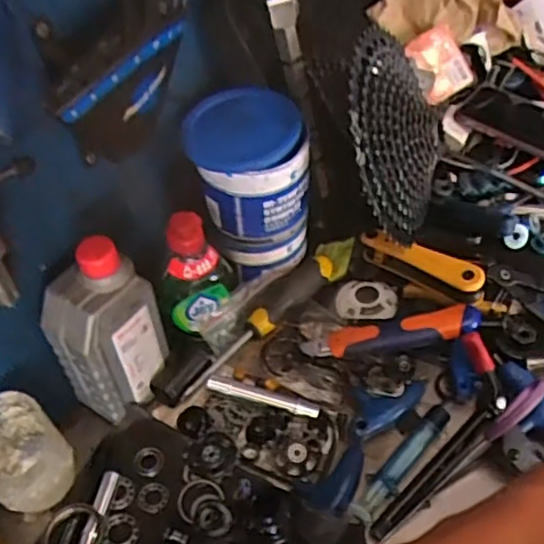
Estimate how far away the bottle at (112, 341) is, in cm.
54.5
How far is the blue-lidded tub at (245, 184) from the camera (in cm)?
62.2
